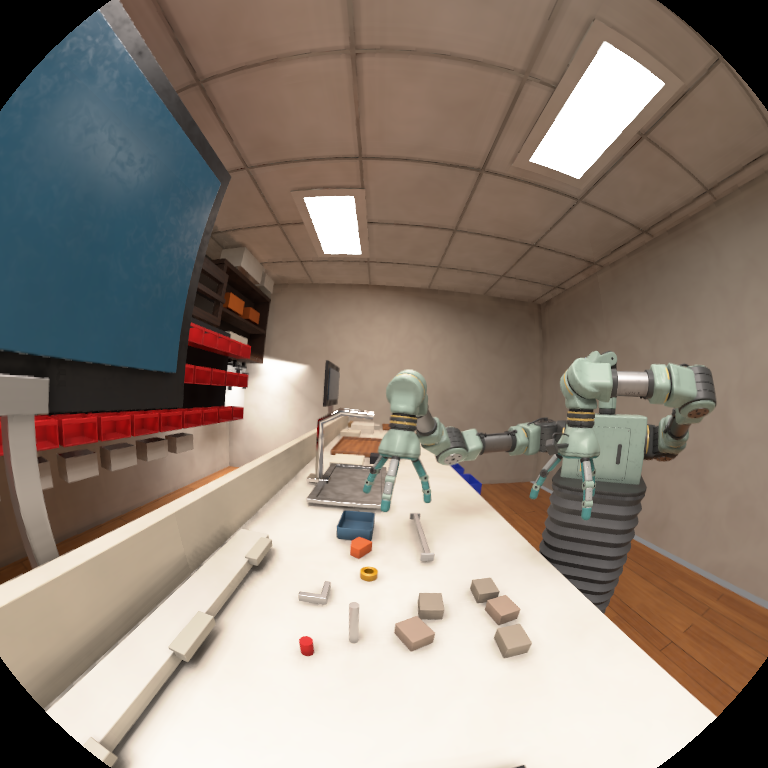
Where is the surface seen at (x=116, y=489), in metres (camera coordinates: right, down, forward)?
(-2.474, 0.976, 1.662)

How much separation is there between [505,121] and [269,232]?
8.268 ft

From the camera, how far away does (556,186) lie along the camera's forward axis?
61.38 inches

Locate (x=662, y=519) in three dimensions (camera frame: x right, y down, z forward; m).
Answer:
(2.572, 1.251, 1.491)

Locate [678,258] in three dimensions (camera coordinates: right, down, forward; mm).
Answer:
(2711, -1155, 1401)

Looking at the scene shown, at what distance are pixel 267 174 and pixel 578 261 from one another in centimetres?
337.1

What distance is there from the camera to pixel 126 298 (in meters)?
0.343

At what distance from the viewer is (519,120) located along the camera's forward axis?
1051 mm

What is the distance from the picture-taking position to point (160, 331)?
1.494ft

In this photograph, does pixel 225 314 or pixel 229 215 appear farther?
pixel 225 314

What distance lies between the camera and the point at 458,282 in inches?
151.54

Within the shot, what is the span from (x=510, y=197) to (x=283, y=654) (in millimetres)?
2800

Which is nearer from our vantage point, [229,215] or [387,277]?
[229,215]

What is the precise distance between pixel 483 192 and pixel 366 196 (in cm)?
99.2

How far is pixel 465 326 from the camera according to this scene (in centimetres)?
418.9

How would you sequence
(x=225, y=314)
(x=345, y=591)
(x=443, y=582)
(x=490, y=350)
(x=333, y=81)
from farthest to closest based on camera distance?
(x=490, y=350) > (x=225, y=314) > (x=333, y=81) > (x=443, y=582) > (x=345, y=591)

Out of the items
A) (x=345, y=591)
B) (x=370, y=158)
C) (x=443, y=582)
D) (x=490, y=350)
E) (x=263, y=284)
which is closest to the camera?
(x=345, y=591)

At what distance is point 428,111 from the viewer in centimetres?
112.8

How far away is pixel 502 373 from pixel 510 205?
2715 mm

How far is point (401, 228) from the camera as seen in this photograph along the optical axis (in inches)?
101.69

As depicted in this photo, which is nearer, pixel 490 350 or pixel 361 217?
pixel 361 217

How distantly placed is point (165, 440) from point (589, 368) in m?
2.197

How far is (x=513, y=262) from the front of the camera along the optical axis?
9.834 ft
